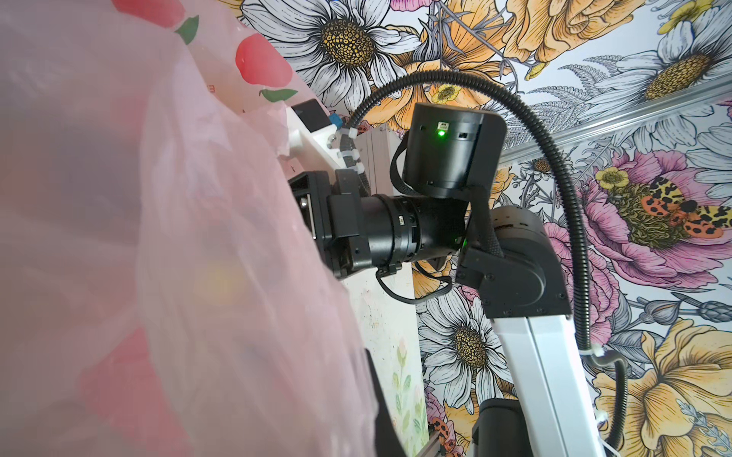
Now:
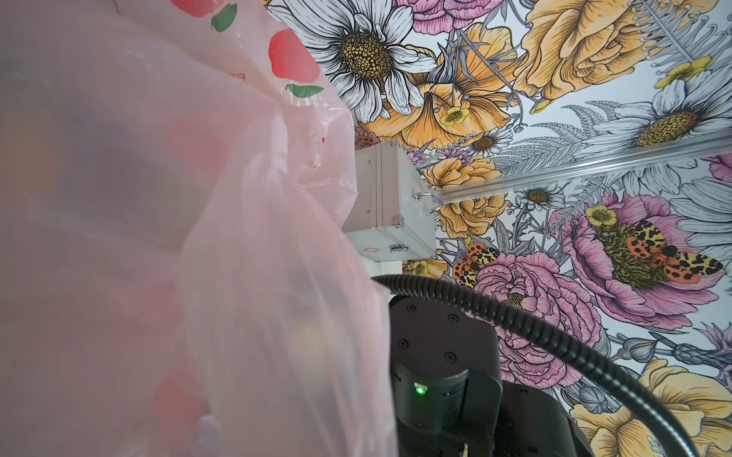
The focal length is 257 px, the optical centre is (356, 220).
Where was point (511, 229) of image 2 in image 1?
[518, 203]
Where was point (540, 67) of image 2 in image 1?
[530, 29]
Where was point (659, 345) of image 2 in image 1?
[683, 305]
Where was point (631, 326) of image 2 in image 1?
[652, 288]
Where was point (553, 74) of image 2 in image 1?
[545, 35]
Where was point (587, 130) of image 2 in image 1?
[589, 90]
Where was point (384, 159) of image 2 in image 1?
[374, 144]
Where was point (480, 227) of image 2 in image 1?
hidden
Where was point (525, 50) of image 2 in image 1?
[511, 13]
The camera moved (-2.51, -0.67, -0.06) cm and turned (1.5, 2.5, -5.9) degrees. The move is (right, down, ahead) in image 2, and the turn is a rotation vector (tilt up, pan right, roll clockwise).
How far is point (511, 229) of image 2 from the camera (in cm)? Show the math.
Same point in image 1: (518, 203)
Lens distortion: small
Corrected for the turn = (518, 203) rotated by (-1.5, -2.5, 5.9) degrees = (503, 226)
Shift in x = 503 − 511 = -8 px, too small to triangulate
Depth by eye ≈ 80.6 cm
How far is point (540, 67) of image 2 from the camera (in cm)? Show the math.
Same point in image 1: (530, 29)
Lens distortion: small, but non-square pixels can throw off triangulation
Depth by eye ≈ 49.8 cm
